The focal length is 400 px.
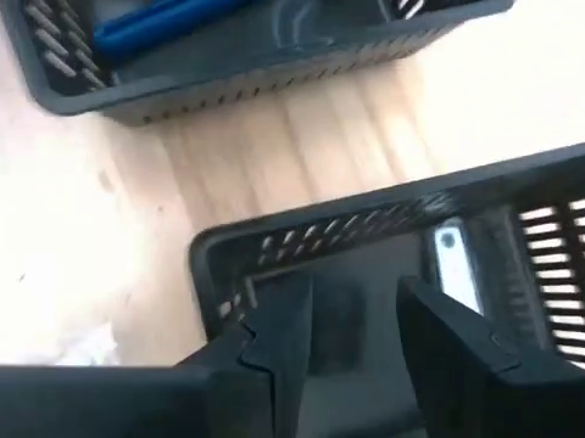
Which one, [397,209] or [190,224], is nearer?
[397,209]

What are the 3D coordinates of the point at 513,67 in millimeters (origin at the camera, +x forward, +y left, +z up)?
(199, -116, 80)

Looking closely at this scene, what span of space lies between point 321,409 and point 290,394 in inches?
3.32

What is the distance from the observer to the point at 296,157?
0.169 metres

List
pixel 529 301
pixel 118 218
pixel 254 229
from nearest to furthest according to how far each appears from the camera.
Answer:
pixel 254 229 < pixel 118 218 < pixel 529 301

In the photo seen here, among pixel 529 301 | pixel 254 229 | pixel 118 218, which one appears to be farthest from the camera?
pixel 529 301

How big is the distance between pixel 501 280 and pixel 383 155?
79 millimetres

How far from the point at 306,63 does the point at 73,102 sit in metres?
0.070

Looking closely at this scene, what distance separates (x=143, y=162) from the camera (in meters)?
0.158

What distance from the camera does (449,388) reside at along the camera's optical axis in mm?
72

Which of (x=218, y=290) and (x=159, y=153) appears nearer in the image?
(x=218, y=290)

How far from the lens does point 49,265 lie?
146 mm

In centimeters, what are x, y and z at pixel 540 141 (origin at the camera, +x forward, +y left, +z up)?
(19.6, -12.9, 4.0)

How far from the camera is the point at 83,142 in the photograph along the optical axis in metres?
0.155

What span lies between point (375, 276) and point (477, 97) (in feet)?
0.348

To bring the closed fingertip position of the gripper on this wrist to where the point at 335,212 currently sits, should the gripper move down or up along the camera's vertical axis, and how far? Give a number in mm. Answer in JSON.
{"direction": "up", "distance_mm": 21}

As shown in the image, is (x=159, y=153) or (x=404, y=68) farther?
(x=404, y=68)

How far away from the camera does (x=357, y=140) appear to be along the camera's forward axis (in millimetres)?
176

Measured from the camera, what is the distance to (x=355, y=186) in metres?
0.173

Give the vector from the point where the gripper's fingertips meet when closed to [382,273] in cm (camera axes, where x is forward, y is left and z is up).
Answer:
(5.7, -1.8, -0.3)

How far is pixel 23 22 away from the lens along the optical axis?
10.7cm

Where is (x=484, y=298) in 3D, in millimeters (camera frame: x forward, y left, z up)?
(170, -85, -36)

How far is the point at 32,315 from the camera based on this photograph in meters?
0.143

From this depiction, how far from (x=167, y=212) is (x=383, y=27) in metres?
0.101

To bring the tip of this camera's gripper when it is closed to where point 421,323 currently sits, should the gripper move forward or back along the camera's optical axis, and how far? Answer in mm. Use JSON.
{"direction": "back", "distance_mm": 22}

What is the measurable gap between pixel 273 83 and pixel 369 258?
0.080 metres

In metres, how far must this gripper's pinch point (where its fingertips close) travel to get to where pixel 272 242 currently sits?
0.031
